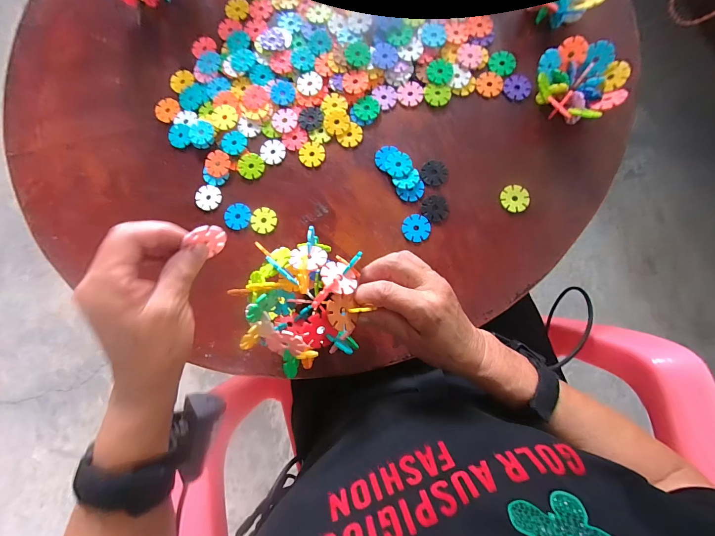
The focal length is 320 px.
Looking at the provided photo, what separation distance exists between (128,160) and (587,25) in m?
0.58

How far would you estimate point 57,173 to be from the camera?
1.335 feet

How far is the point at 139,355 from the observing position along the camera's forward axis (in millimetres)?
202

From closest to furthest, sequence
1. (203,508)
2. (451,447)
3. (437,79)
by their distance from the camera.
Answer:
(451,447) < (203,508) < (437,79)

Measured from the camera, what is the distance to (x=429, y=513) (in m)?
0.19

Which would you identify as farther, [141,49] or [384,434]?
[141,49]

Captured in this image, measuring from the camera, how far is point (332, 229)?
37.5cm

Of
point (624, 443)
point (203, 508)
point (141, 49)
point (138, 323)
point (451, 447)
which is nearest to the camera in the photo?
point (138, 323)

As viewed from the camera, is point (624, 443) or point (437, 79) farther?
point (437, 79)

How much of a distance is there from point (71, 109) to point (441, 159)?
0.49 meters

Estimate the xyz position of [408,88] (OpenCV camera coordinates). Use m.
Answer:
(0.062, -0.220, 0.388)

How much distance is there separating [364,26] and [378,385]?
43.1 cm

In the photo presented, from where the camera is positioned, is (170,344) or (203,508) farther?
(203,508)

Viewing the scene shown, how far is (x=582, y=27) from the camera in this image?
374 mm

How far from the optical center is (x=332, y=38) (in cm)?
39.8

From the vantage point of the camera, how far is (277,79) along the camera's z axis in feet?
1.31

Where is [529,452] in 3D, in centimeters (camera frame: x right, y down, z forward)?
(11.5, 12.3, 21.1)

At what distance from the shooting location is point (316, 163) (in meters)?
0.39

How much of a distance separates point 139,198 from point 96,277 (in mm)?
252

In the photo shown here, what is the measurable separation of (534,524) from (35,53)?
73.8 cm

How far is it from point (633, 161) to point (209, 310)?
1078mm

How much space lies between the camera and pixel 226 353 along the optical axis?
0.36 meters

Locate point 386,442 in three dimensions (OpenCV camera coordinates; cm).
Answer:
(2.3, 13.9, 25.1)
